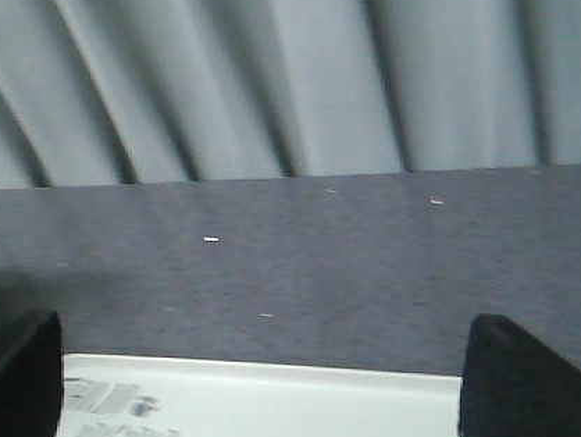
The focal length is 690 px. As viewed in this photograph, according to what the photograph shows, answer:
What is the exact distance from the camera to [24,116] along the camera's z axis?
816 mm

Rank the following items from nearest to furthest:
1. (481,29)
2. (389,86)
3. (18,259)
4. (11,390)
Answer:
1. (11,390)
2. (481,29)
3. (389,86)
4. (18,259)

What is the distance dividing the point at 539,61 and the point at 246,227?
0.317 meters

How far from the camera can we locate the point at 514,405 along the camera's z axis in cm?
10.2

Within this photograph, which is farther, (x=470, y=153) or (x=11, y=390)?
(x=470, y=153)

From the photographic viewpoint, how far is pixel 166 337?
1.989 ft

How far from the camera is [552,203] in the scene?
24.78 inches

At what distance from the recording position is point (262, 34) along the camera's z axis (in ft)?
2.189

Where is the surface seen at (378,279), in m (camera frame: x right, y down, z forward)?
(0.076, 0.052, 0.603)

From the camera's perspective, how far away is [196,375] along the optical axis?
55.2 centimetres

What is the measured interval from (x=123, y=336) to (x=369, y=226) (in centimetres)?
25.0

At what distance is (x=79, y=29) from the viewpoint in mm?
699

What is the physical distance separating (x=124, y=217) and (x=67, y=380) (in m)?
0.243

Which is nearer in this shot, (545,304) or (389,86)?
(545,304)

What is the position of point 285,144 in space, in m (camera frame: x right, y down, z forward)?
(-0.005, -0.080, 0.737)

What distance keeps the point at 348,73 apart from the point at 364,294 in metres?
0.209

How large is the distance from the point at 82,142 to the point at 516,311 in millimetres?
530

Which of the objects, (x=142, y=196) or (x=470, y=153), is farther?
(x=142, y=196)

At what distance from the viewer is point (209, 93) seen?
735mm

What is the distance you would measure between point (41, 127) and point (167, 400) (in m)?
0.426

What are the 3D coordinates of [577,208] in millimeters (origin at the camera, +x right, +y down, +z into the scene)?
(251, -9, 618)

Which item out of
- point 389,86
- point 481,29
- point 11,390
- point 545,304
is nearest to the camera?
point 11,390

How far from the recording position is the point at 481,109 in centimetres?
65.2
